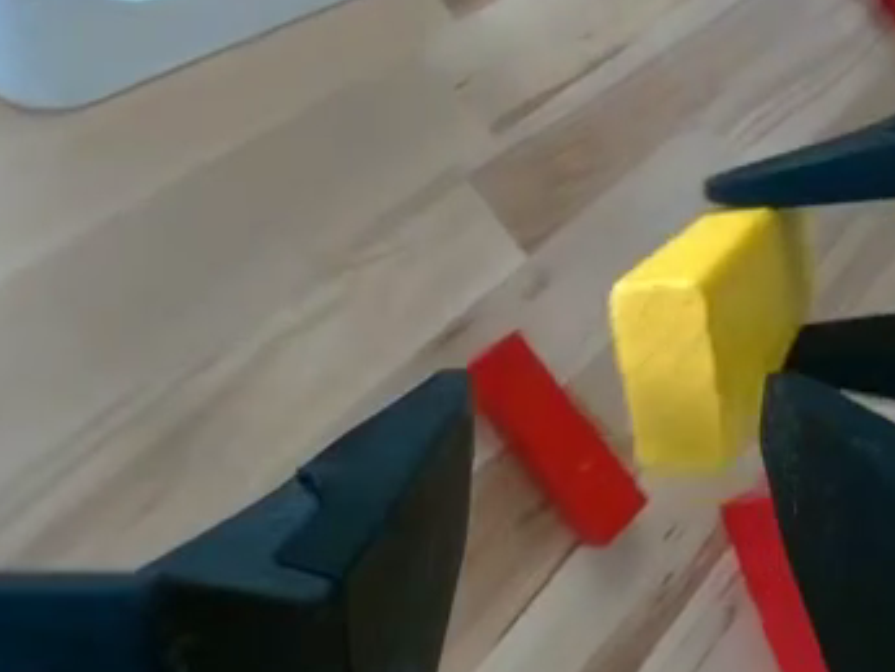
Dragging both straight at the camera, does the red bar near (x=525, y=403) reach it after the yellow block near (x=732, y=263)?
yes

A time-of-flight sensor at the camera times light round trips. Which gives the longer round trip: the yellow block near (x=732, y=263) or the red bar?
the red bar

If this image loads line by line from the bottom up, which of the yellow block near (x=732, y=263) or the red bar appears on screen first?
the red bar

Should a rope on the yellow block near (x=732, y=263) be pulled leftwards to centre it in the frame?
yes

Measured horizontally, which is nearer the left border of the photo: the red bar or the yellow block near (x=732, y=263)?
the red bar

